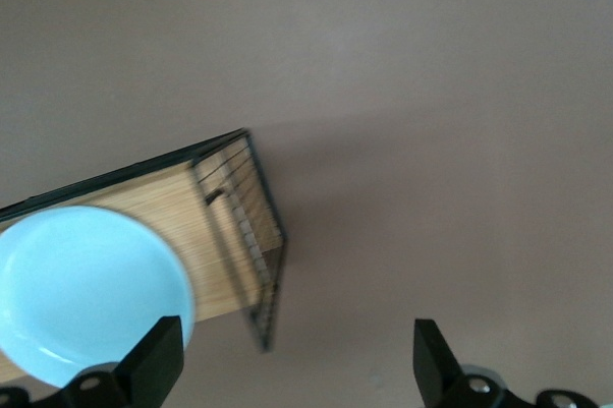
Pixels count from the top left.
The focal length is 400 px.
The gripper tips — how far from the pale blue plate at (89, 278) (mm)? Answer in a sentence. The pale blue plate is located 292 mm from the end effector's fingertips.
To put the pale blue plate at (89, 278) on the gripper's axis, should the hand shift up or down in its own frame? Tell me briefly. It's down in the gripper's frame.
